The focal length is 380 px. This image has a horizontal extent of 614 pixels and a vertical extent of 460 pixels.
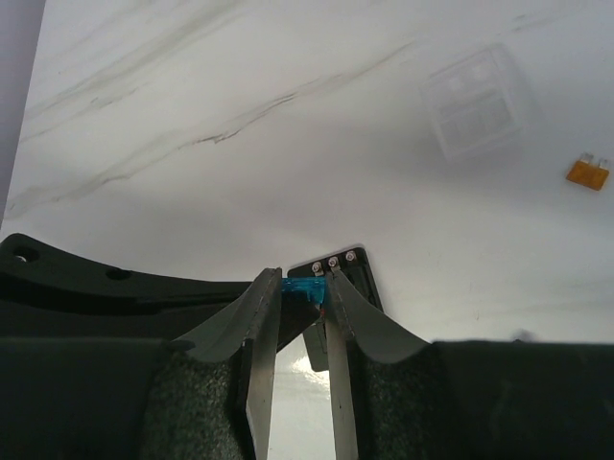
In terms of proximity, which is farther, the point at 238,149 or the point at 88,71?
the point at 88,71

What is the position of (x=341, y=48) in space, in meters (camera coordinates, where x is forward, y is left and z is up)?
(0.306, -0.026, 0.151)

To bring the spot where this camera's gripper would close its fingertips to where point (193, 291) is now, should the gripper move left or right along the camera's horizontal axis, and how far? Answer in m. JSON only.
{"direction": "left", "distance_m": 0.042}

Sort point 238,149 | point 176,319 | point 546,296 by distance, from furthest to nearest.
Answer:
point 238,149 > point 546,296 > point 176,319

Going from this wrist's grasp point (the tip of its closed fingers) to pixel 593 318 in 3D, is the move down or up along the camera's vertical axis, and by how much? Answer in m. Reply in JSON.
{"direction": "down", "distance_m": 0.034}

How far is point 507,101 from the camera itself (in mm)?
248

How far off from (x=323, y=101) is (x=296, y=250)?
0.416ft

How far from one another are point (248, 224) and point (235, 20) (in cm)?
19.9

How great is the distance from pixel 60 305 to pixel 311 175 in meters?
0.211

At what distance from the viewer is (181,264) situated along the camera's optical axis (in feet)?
1.259

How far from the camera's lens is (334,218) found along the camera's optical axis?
11.99 inches

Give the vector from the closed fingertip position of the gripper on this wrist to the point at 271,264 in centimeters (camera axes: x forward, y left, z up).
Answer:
(18.2, 2.7, -1.1)

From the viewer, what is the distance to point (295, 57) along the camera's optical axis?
1.074 feet

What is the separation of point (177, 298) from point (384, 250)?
0.172 meters

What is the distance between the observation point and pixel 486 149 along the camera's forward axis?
0.253 metres

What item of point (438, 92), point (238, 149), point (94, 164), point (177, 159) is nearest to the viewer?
point (438, 92)

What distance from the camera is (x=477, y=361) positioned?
3.2cm

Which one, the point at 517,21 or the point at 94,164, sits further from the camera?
the point at 94,164

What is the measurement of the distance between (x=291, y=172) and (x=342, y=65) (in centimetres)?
9.7

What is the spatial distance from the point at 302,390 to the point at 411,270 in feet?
0.449

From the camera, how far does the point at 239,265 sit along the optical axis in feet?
1.142

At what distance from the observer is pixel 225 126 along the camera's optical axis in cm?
36.2

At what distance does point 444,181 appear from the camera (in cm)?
26.5

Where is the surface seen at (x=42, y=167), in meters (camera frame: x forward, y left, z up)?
(0.519, 0.372, 0.091)

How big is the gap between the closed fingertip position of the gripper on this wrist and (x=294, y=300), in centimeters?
1.0

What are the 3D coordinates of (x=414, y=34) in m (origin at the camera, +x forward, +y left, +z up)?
(0.278, -0.078, 0.147)

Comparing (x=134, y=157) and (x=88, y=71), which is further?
(x=88, y=71)
